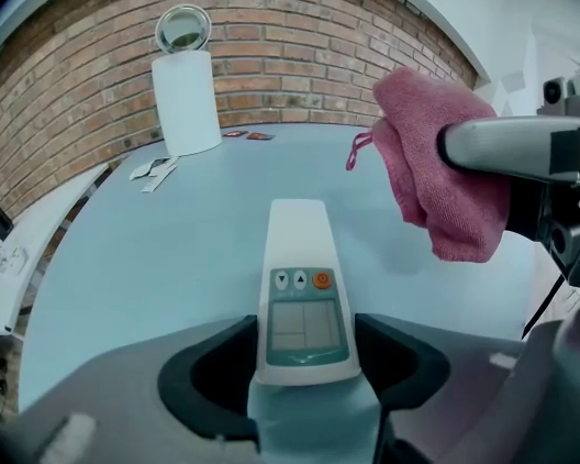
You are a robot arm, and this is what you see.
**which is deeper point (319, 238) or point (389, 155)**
Point (319, 238), by depth.

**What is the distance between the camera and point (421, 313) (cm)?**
About 10.1 centimetres.

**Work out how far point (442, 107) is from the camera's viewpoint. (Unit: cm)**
Its depth is about 5.7 centimetres.

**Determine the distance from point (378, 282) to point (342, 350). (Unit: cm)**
Close to 7.2 centimetres.

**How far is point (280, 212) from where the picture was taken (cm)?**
Somewhere near 13.8 centimetres.

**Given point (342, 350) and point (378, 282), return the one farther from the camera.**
Point (378, 282), by depth.

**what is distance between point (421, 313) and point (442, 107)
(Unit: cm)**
My estimate is 14.6 centimetres.

